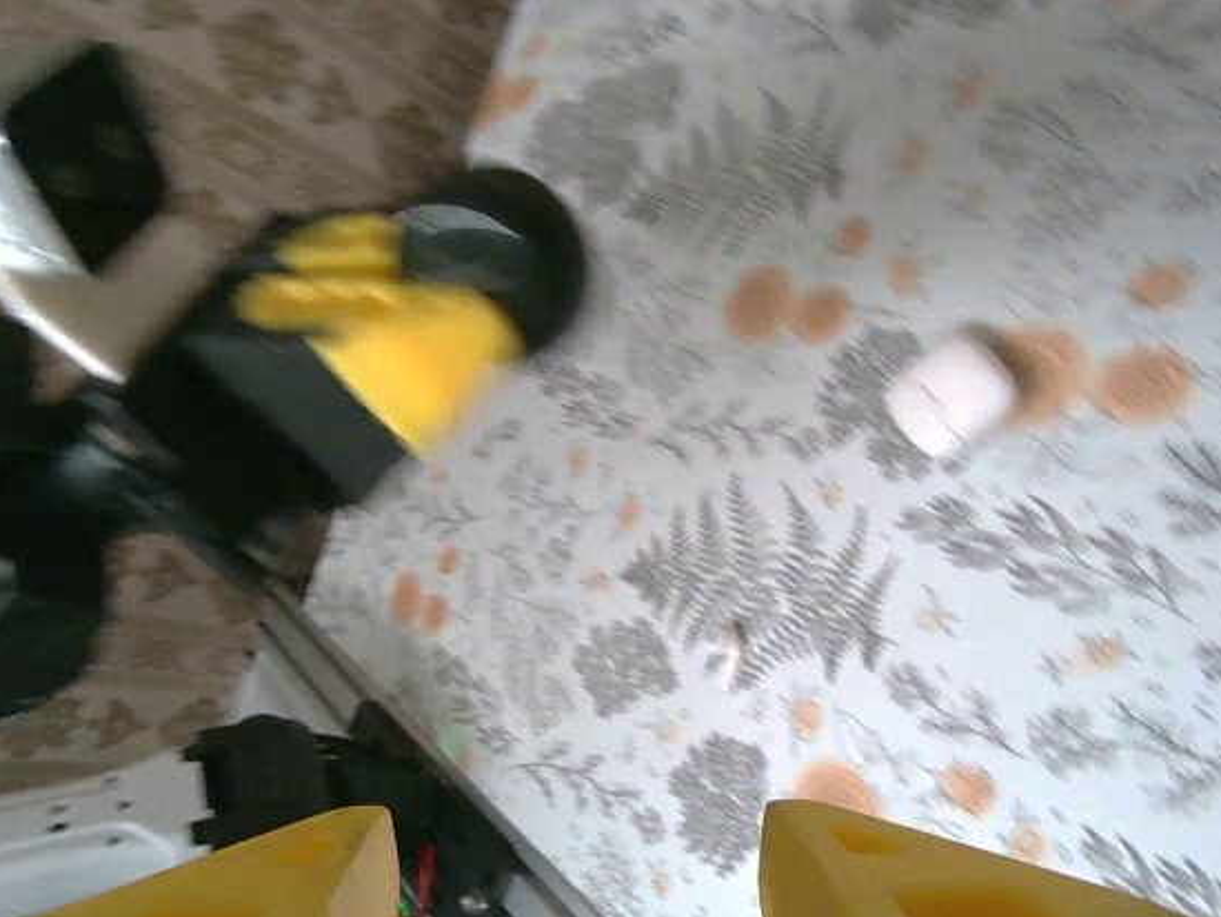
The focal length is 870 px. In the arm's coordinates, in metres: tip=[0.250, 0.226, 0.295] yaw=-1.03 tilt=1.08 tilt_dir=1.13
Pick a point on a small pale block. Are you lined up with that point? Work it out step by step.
Small pale block: at (953, 396)
Spot straight below the gripper: (1202, 844)
Offset right in the picture: about -0.038 m
Offset up in the picture: about 0.168 m
Picture right, in the arm's axes = (cos(yaw), sin(yaw)) = (cos(-1.03), sin(-1.03)) = (0.515, -0.857)
Picture up, in the arm's axes = (-sin(yaw), cos(yaw)) = (0.857, 0.515)
Move = offset right * picture right + offset up * picture up = -0.038 * (0.515, -0.857) + 0.168 * (0.857, 0.515) = (0.124, 0.119) m
Target = tip + move = (0.250, 0.226) + (0.124, 0.119) = (0.374, 0.345) m
Distance to move = sqrt(0.124^2 + 0.119^2) = 0.172 m
Lined up (within 0.02 m)? 0.172 >= 0.02, so no
